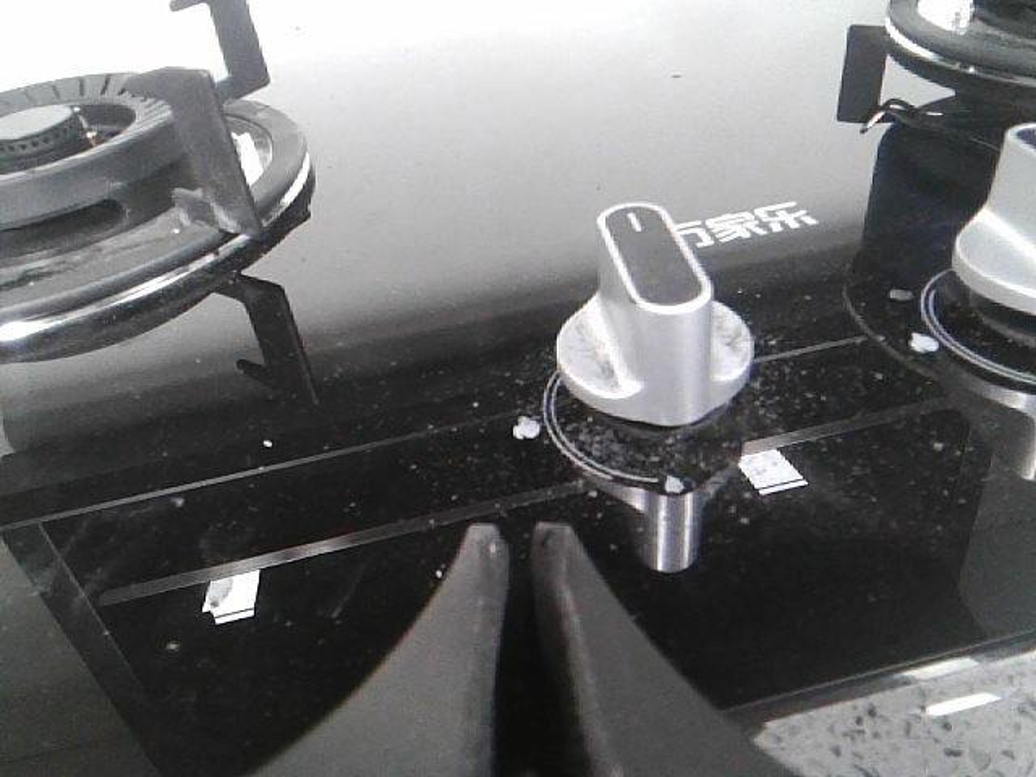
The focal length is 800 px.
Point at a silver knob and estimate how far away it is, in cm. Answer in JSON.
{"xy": [656, 355], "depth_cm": 16.0}
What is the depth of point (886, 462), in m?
0.168
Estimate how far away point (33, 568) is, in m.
0.173
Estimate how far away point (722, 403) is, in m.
0.183
